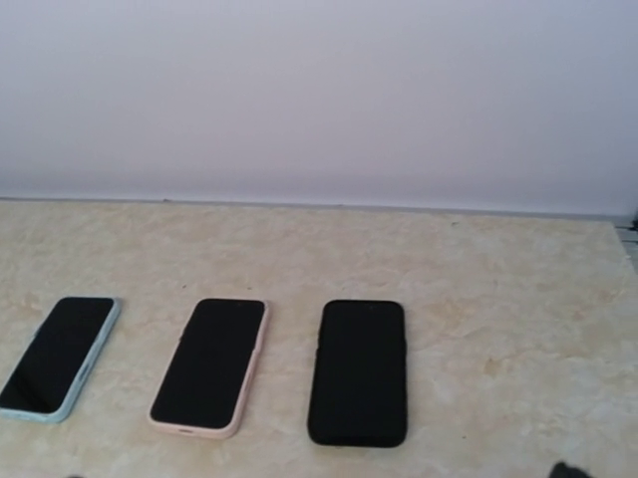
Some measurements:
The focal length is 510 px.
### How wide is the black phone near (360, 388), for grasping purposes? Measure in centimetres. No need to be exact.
8 cm

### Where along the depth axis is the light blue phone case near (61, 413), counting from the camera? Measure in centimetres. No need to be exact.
39 cm

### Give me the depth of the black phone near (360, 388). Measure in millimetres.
397 mm

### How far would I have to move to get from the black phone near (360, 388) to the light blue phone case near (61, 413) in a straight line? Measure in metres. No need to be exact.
0.25 m

